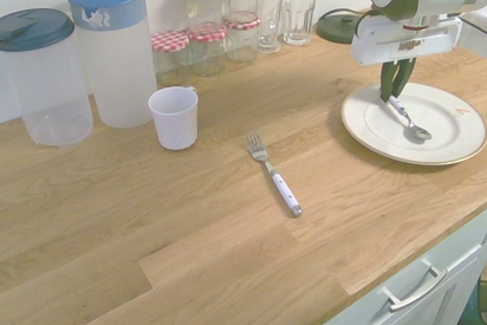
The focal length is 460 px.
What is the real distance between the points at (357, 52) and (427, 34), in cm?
13.1
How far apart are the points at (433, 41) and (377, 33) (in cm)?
12.0
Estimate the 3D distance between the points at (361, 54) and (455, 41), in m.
0.18
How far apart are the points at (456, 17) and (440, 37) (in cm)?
4.7
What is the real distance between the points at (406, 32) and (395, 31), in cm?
1.8
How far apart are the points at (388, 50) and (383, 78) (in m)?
0.08
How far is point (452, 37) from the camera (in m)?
0.81
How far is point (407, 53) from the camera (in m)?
0.81
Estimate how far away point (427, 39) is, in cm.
80.0
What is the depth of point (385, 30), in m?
0.76
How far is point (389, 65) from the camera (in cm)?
82.2
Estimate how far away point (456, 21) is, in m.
0.78
